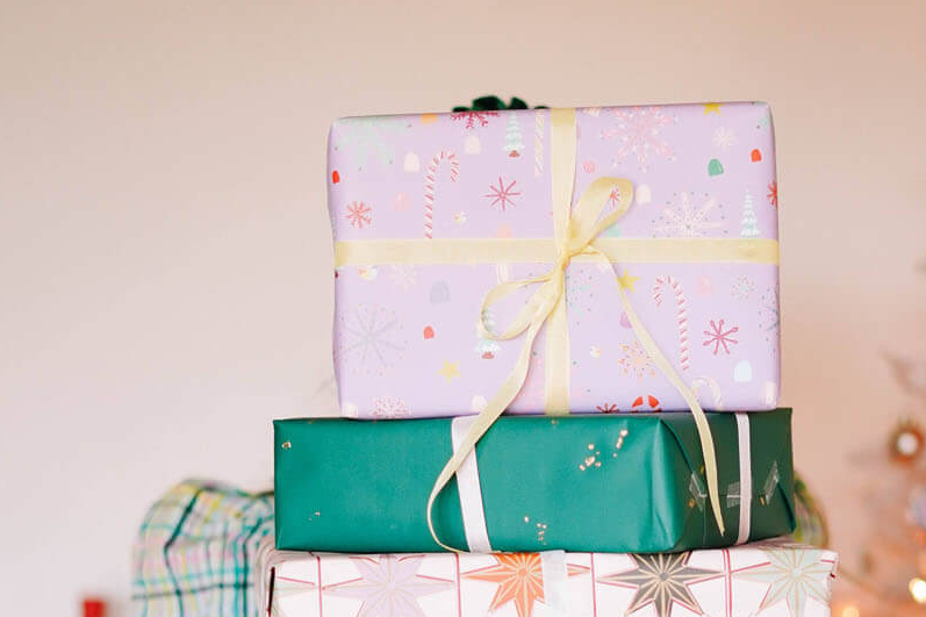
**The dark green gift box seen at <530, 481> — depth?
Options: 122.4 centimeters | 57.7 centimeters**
122.4 centimeters

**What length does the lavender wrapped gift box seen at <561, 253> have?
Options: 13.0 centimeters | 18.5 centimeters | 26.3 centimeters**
26.3 centimeters

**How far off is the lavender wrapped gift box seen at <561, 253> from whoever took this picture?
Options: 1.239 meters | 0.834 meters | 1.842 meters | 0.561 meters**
1.239 meters

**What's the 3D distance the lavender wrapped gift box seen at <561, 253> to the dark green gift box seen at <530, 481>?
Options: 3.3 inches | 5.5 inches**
5.5 inches

